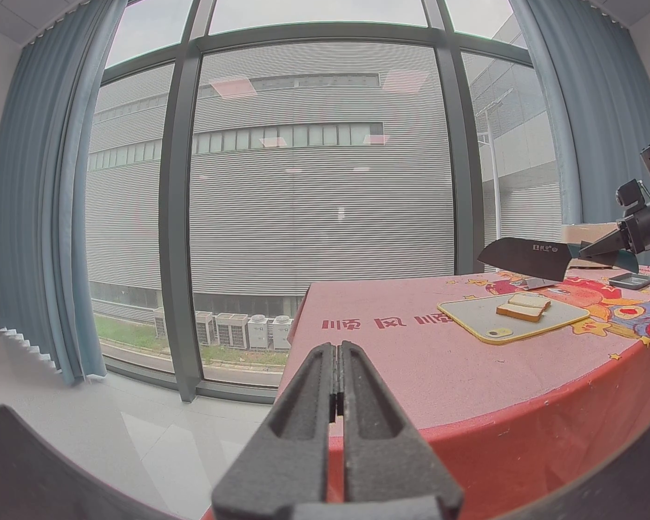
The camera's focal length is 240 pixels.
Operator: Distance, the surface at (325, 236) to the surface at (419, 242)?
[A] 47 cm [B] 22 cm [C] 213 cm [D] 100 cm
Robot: A
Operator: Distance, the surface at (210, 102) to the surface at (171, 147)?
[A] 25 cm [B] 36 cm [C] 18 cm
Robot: B
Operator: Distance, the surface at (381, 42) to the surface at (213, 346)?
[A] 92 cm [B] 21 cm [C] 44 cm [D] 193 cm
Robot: D
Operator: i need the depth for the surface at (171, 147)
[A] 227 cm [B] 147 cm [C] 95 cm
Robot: C
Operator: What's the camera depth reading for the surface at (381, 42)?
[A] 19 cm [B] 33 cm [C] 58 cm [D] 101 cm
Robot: D
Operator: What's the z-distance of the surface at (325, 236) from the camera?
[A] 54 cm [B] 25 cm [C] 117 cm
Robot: C
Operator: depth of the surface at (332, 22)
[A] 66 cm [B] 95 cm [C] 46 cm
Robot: B
